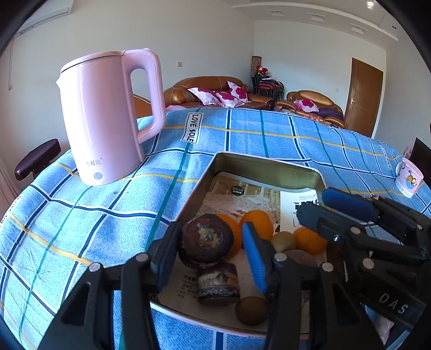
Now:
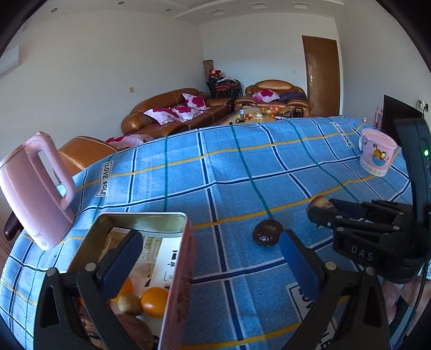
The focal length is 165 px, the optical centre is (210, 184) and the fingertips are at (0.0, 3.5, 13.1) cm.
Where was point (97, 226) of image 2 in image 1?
[214, 163]
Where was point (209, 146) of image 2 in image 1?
[299, 130]
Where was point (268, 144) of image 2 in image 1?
[340, 145]
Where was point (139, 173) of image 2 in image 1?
[235, 132]
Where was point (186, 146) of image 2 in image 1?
[280, 123]
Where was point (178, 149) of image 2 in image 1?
[273, 124]
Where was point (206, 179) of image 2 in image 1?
[301, 155]
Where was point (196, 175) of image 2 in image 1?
[292, 149]
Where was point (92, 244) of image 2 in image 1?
[206, 181]
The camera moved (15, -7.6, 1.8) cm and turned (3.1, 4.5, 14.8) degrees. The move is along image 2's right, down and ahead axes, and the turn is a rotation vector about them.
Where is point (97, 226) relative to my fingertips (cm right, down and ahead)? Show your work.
In image 1: (214, 163)
Lens distortion: too large to triangulate
Depth: about 19.7 cm
Right of the camera: about -16.8 cm
Down from the camera: about 6.2 cm
Offset = (right, down, depth) - fingertips = (-16.8, 6.2, 19.7) - (0.0, 3.5, 13.1) = (-16.8, 2.7, 6.6) cm
Between the fingers? no
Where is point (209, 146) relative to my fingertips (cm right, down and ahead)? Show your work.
In image 1: (299, 130)
Lens distortion: too large to triangulate
Depth: about 33.9 cm
Right of the camera: about -0.4 cm
Down from the camera: about -7.8 cm
Offset = (right, down, depth) - fingertips = (-0.4, -7.8, 33.9) - (0.0, 3.5, 13.1) = (-0.4, -11.3, 20.8) cm
Between the fingers? no
